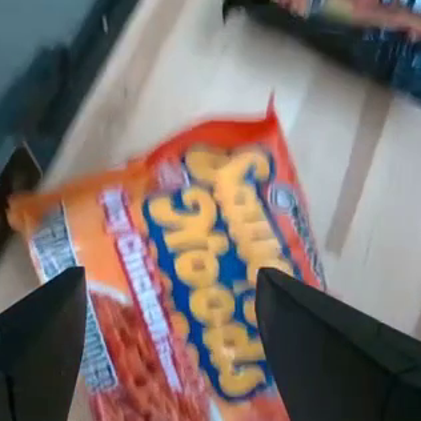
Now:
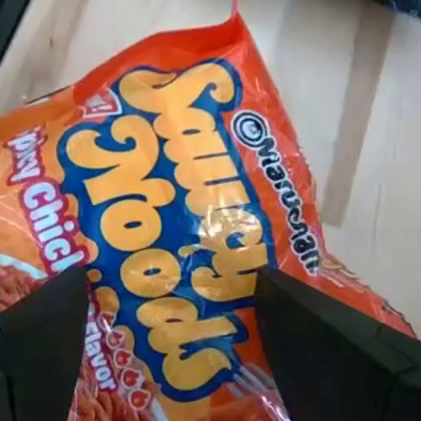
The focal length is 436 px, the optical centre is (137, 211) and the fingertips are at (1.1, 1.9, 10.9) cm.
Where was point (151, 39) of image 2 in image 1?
[207, 125]
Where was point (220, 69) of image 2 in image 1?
[260, 154]
